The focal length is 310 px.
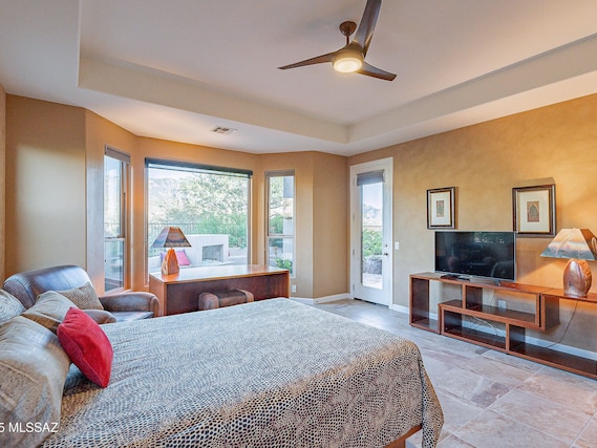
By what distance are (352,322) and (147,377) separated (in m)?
1.30

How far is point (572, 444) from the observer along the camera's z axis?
1.89 m

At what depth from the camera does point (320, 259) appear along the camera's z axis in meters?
5.45

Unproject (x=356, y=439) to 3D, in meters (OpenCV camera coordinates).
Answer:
(0.27, 1.01, 1.45)

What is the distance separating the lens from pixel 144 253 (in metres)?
4.50

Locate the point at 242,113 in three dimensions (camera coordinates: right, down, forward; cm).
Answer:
(-69, -138, 389)

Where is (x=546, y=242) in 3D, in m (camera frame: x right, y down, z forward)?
(2.68, 0.20, 3.33)

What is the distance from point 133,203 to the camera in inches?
173

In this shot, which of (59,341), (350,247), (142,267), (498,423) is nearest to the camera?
(59,341)

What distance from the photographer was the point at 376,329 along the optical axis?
2011 millimetres

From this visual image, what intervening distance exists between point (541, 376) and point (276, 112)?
13.3 feet

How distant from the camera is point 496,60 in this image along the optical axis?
2.91m

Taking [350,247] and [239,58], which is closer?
[239,58]

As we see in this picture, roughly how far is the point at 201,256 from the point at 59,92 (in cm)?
285

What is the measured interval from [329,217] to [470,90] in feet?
9.45

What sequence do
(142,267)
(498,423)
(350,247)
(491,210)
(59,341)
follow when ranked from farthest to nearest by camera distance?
(350,247)
(142,267)
(491,210)
(498,423)
(59,341)

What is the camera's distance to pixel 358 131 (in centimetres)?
481

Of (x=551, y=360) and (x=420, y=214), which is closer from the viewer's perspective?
(x=551, y=360)

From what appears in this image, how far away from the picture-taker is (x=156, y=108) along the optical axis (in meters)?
3.44

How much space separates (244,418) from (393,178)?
173 inches

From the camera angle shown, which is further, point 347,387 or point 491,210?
point 491,210

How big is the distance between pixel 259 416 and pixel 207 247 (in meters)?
4.20

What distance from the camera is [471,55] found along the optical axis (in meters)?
2.84
